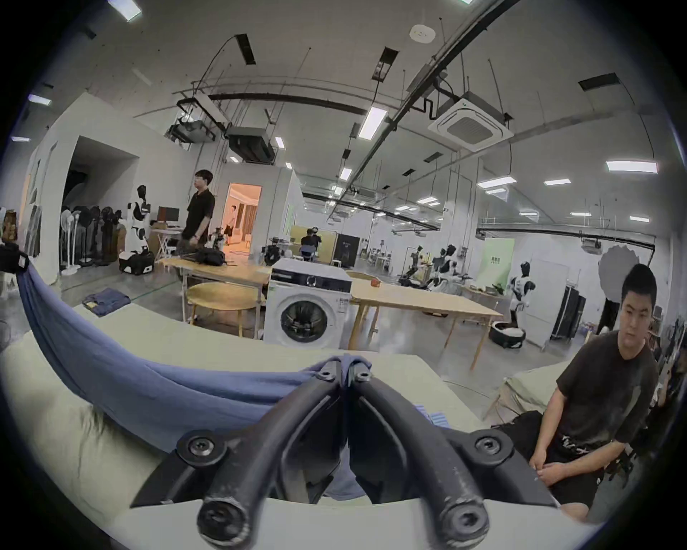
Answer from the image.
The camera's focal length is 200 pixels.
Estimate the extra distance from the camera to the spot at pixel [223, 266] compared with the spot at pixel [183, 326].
2.3 feet
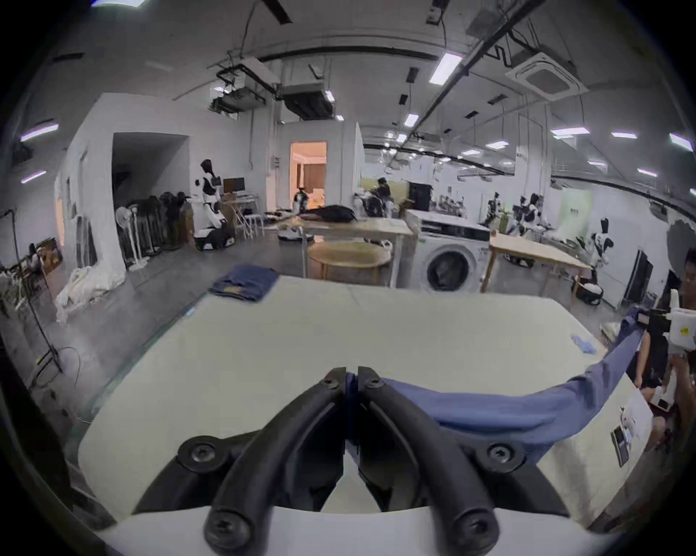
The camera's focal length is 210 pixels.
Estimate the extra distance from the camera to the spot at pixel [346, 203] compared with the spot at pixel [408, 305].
16.9 feet
